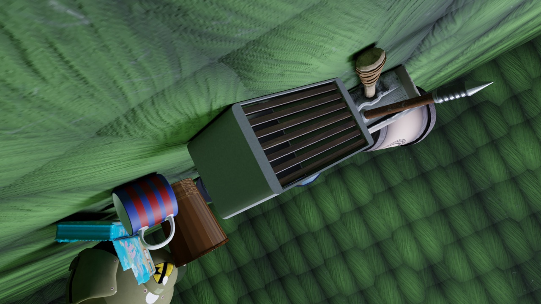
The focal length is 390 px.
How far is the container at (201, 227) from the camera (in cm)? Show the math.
Opposite edges: (172, 184), (208, 252)
Actual span ~ 17.7 cm
Apparent span = sqrt((208 - 172)**2 + (252 - 184)**2) = 77 px
Depth = focal length * actual span / apparent span = 390 * 17.7 / 77 = 89.6 cm
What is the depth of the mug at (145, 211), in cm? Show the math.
Opposite edges: (136, 180), (162, 247)
Actual span ~ 11.3 cm
Apparent span = sqrt((162 - 136)**2 + (247 - 180)**2) = 72 px
Depth = focal length * actual span / apparent span = 390 * 11.3 / 72 = 61.2 cm
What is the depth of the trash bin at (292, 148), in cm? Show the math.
Opposite edges: (200, 177), (353, 101)
Actual span ~ 24.2 cm
Apparent span = sqrt((353 - 200)**2 + (177 - 101)**2) = 171 px
Depth = focal length * actual span / apparent span = 390 * 24.2 / 171 = 55.2 cm
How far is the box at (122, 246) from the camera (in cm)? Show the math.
Opposite edges: (58, 223), (154, 273)
Actual span ~ 20.2 cm
Apparent span = sqrt((154 - 58)**2 + (273 - 223)**2) = 108 px
Depth = focal length * actual span / apparent span = 390 * 20.2 / 108 = 72.9 cm
